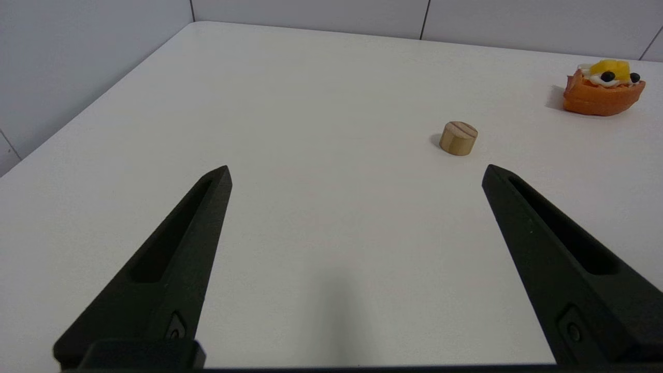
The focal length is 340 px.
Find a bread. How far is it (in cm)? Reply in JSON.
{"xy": [602, 91], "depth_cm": 39.1}
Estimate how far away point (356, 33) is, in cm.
58.9
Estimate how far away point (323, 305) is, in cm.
19.8
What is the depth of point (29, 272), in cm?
19.9
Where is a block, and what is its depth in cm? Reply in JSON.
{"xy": [458, 138], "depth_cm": 31.7}
